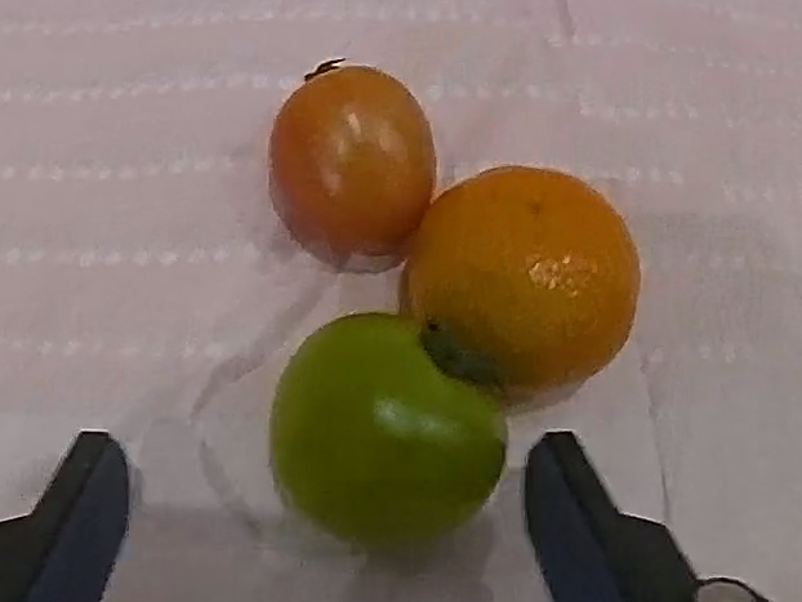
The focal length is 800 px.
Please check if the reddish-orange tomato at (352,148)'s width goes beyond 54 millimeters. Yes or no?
no
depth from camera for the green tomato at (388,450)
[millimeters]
107 millimeters
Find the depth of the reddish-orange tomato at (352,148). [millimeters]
134 millimeters
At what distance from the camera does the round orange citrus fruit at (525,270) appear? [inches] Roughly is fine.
5 inches
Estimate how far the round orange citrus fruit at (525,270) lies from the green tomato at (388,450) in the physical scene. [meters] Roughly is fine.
0.04 meters
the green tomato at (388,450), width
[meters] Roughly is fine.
0.04 meters
